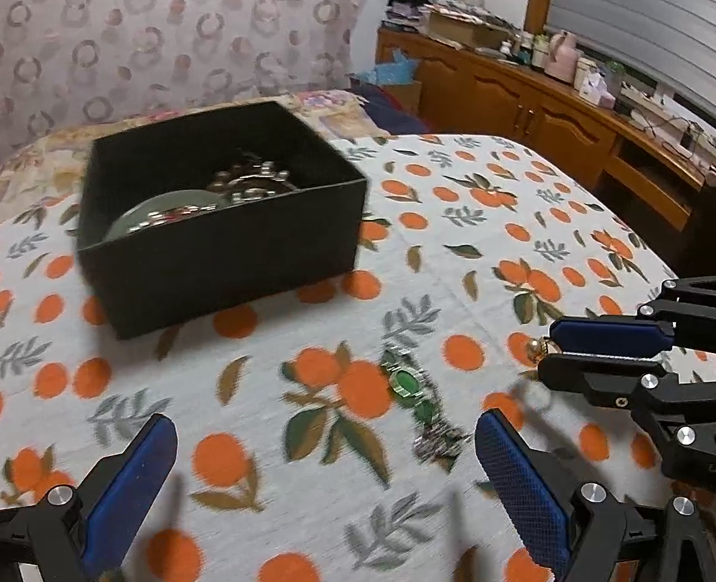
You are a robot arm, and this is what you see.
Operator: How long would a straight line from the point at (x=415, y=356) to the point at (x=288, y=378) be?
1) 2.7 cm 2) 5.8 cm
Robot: 2
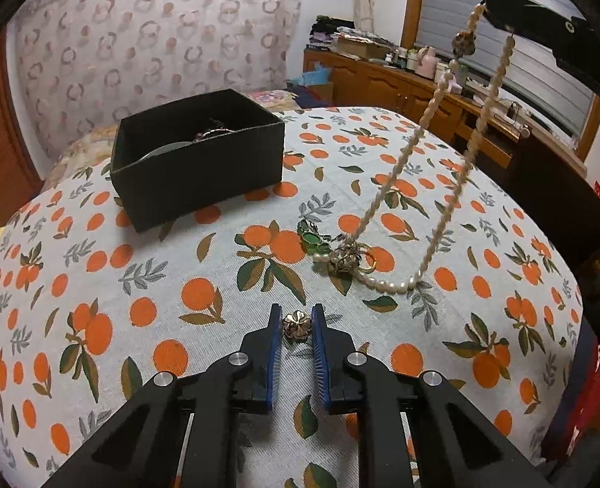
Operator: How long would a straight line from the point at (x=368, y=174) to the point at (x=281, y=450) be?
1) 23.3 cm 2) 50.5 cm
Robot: 1
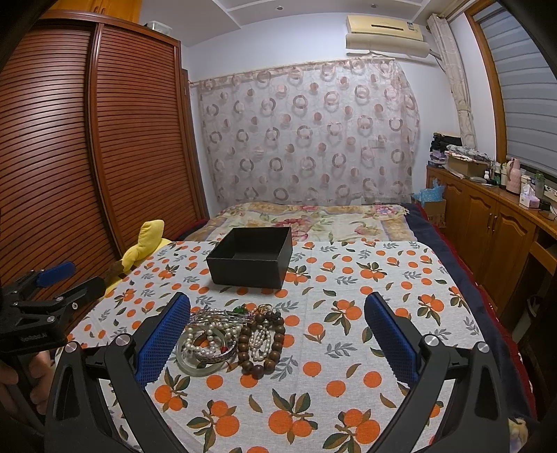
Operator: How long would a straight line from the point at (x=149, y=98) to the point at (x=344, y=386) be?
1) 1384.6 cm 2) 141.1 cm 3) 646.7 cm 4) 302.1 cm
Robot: 2
